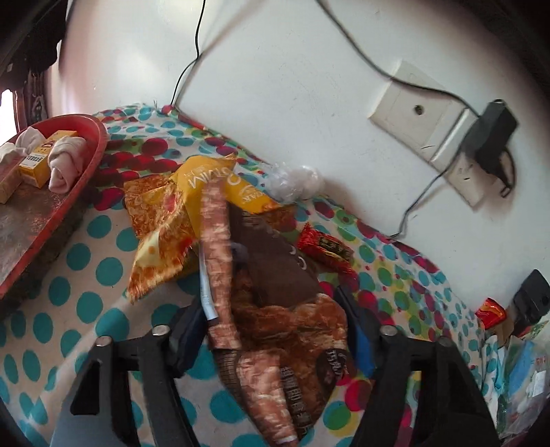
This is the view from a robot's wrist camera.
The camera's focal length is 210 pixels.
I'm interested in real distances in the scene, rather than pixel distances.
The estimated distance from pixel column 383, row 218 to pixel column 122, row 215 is 0.293 meters.
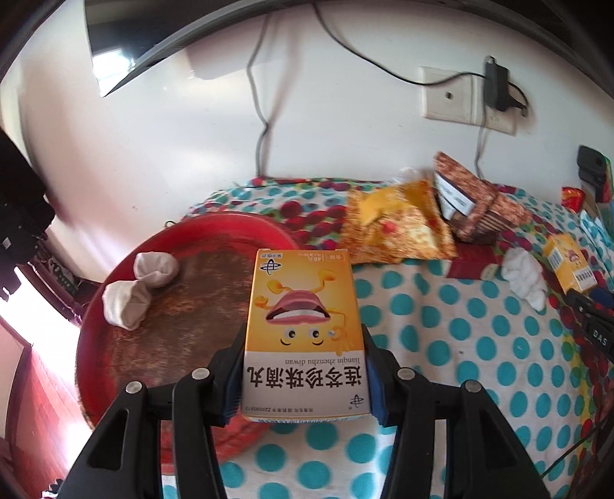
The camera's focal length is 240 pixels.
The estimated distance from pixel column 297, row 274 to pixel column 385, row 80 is 0.324 meters.
